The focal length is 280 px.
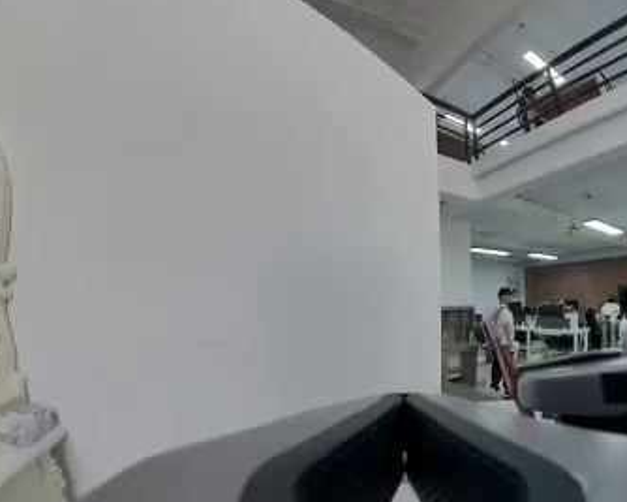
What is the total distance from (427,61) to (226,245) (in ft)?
17.11

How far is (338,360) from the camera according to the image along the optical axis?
86.2 cm

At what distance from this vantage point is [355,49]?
1065 mm

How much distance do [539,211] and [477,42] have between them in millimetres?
2710

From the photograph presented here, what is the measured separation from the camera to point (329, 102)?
999mm

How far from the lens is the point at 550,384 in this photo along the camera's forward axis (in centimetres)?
11.0

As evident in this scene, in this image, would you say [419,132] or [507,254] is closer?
[419,132]

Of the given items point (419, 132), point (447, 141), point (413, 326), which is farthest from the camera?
point (447, 141)

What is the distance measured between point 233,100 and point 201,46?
0.883ft

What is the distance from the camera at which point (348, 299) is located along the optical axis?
902 mm

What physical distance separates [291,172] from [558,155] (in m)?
2.50

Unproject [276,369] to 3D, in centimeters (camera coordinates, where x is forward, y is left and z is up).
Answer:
(82.0, 11.7, -34.1)

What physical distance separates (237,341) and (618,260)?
7.16 meters

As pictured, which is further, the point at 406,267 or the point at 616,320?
the point at 616,320

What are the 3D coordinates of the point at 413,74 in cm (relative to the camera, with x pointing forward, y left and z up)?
(463.4, -168.4, 336.3)

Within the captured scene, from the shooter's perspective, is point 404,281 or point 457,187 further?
point 457,187

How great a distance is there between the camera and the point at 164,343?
2.523 feet

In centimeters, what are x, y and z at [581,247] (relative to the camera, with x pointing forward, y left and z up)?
(418.4, -544.9, 13.2)

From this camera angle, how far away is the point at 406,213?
1.00m

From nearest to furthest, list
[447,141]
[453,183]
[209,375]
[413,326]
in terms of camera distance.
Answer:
[209,375] → [413,326] → [453,183] → [447,141]

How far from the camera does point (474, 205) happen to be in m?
3.05

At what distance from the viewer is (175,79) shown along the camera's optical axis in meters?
0.89

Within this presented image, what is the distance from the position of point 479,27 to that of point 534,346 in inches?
238.60
